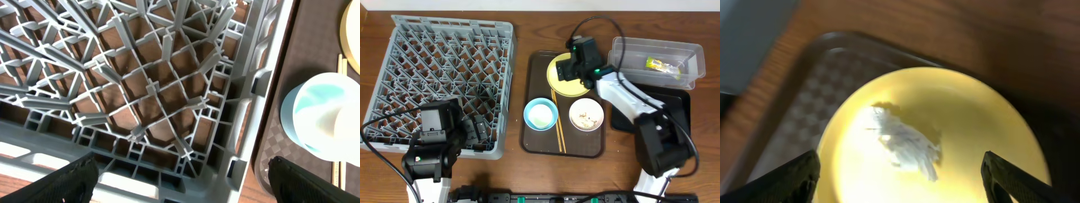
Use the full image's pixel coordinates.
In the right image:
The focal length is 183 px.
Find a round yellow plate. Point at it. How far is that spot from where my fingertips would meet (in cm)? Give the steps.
Where the fingertips would meet: pixel (897, 167), depth ≈ 9.5 cm
Round yellow plate: pixel (973, 130), depth ≈ 16.1 cm
Ahead = object depth - fingertip depth = 16.1 - 9.5 = 6.6 cm
Right of the fingertips ≈ 6.7 cm
Down from the fingertips ≈ -0.9 cm
Distance = sqrt(ahead^2 + right^2 + down^2) = sqrt(6.6^2 + 6.7^2 + (-0.9)^2) = 9.4 cm
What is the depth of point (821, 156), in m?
0.157
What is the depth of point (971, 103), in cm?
16.2
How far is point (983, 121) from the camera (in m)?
0.159
